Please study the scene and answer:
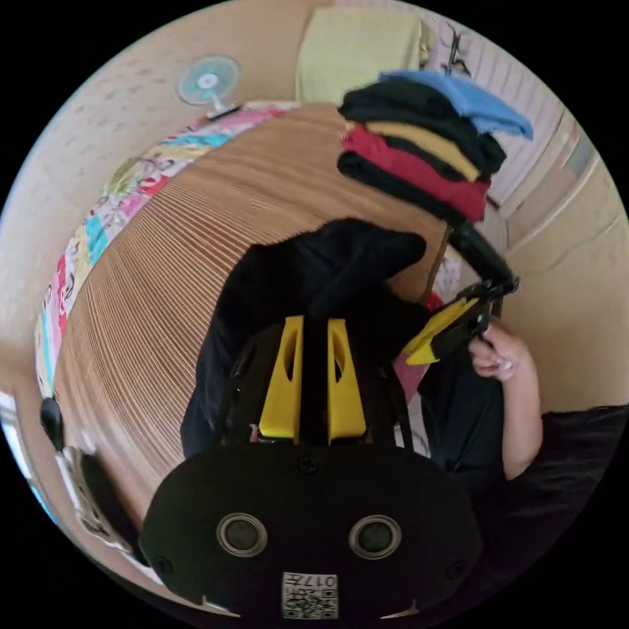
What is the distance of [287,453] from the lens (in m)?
0.049
